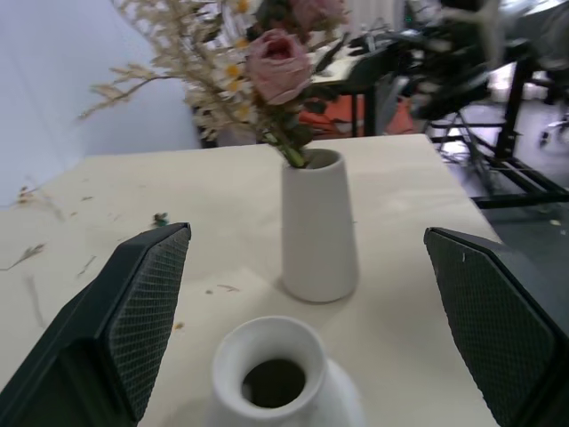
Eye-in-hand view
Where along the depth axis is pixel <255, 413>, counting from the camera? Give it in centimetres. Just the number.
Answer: 14.4
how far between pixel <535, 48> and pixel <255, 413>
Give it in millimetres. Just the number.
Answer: 365
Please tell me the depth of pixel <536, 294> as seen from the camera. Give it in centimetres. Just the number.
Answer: 6.4
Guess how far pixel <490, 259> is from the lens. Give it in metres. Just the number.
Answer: 0.075
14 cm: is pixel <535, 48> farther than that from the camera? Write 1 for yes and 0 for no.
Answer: 1
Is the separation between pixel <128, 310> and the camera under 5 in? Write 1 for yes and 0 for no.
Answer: 1
